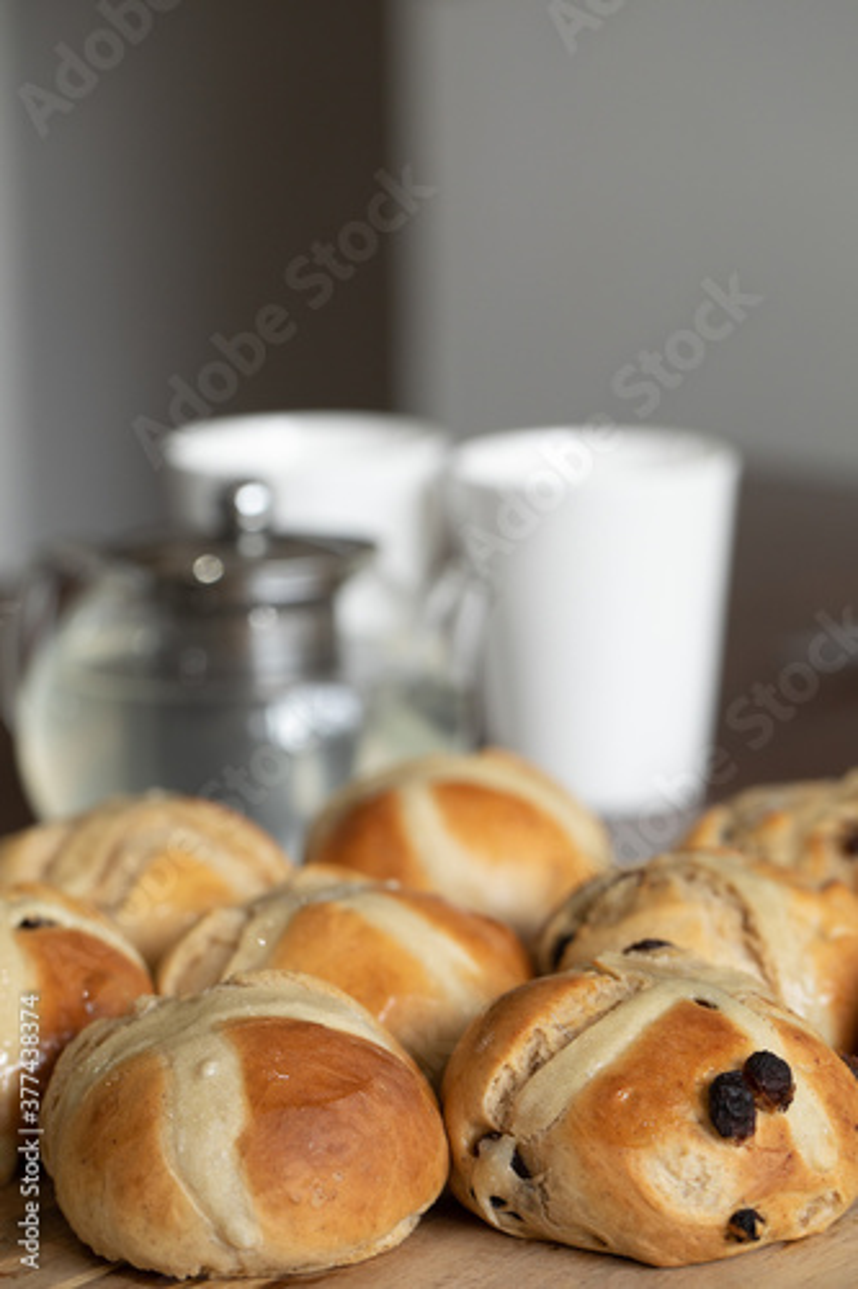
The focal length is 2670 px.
Tell me how far into the scene the glass jar lid at pixel [246, 558] sits, measured from the camera.
31.0 inches
Work out how far the golden brown crust at pixel [240, 1133] is from the glass jar at pixel [225, 674].
10.1 inches
From where this photo was taken, how far away is the golden brown crust at pixel [240, 1133]?
22.4 inches
What distance is the spot at pixel [333, 674] from the camera at?
32.0 inches
What's the depth of the glass jar at pixel [225, 674] in this frame?
31.7 inches
Quick one: the spot at pixel [823, 937] or the spot at pixel [418, 612], which is farther out from the camera?
The spot at pixel [418, 612]
I want to know how far the white ceramic mug at pixel [604, 601] is from the camera.
32.9 inches
